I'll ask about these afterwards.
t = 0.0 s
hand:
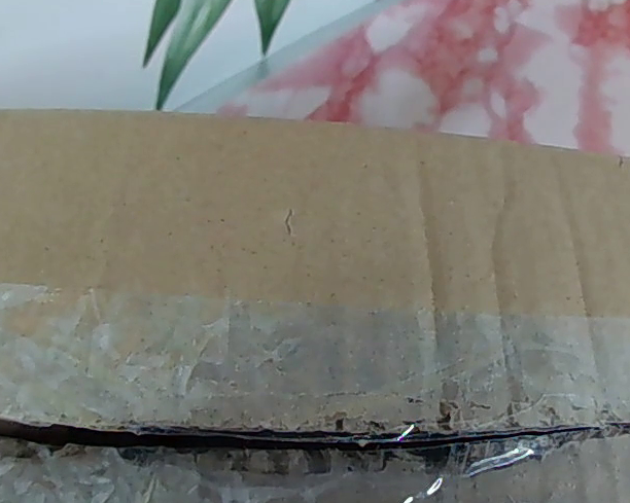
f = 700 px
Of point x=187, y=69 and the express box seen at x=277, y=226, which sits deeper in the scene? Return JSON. {"estimate": "point x=187, y=69"}
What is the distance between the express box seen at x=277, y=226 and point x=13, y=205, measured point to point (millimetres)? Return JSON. {"estimate_mm": 51}
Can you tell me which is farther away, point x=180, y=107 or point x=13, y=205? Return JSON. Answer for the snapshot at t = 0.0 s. {"estimate": "point x=180, y=107"}
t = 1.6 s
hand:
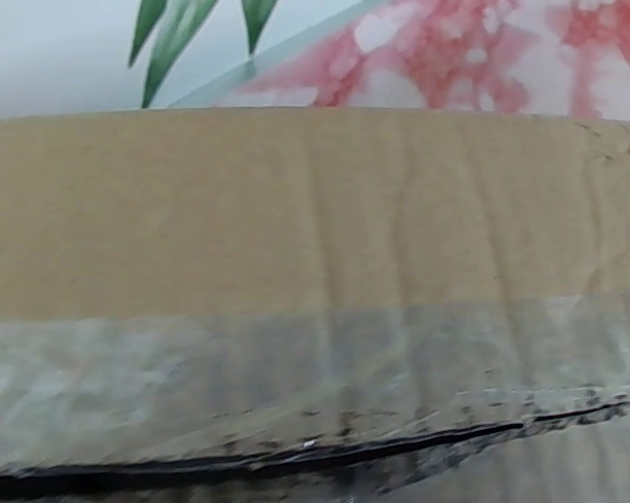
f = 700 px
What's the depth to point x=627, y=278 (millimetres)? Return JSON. {"estimate_mm": 136}
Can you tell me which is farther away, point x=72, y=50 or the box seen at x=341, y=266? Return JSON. {"estimate": "point x=72, y=50"}
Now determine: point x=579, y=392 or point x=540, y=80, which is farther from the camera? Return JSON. {"estimate": "point x=540, y=80"}
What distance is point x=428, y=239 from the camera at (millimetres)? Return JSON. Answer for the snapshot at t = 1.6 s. {"estimate_mm": 133}
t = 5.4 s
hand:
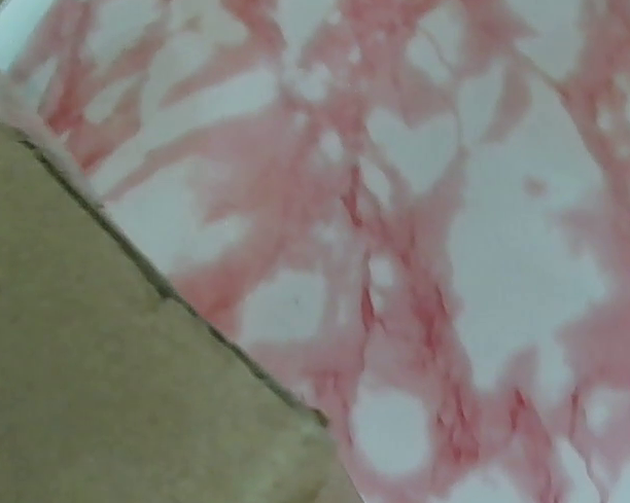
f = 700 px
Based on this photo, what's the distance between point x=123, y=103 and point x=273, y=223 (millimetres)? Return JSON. {"estimate_mm": 105}
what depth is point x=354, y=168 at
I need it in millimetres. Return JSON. {"estimate_mm": 264}
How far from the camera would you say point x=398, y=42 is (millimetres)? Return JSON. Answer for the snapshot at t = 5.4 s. {"estimate_mm": 296}
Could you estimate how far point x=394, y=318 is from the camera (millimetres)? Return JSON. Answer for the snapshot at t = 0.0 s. {"estimate_mm": 123}
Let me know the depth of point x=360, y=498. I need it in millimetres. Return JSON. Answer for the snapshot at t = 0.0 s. {"estimate_mm": 107}
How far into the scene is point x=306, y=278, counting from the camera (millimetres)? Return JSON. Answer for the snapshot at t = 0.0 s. {"estimate_mm": 125}
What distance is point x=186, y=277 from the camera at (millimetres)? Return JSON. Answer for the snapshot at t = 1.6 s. {"estimate_mm": 121}
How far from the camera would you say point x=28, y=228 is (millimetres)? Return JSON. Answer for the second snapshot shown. {"estimate_mm": 120}
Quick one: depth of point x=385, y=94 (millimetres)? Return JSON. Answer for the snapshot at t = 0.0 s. {"estimate_mm": 389}
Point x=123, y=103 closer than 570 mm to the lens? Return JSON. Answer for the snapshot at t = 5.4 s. {"estimate": true}
